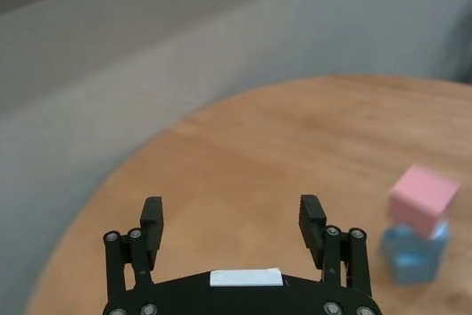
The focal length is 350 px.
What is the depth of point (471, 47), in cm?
117.5
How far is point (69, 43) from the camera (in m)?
0.361
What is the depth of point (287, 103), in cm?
47.7
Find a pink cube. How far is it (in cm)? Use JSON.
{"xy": [422, 194], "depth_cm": 22.3}
